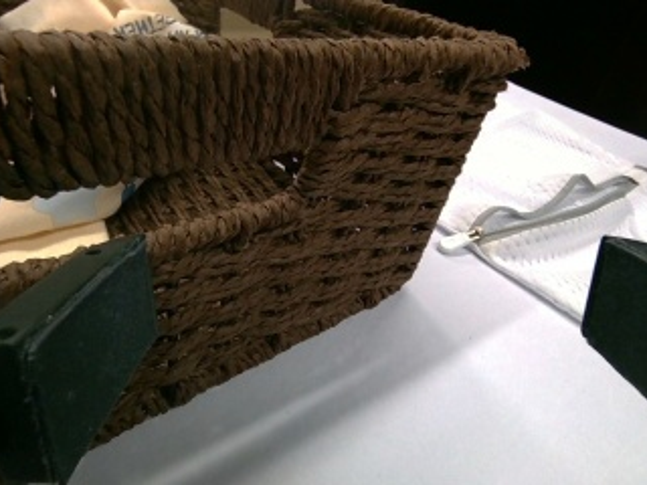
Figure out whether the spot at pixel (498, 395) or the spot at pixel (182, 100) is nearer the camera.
the spot at pixel (182, 100)

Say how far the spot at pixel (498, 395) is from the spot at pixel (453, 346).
~2.8 centimetres

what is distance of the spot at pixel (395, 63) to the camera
~12.9 centimetres

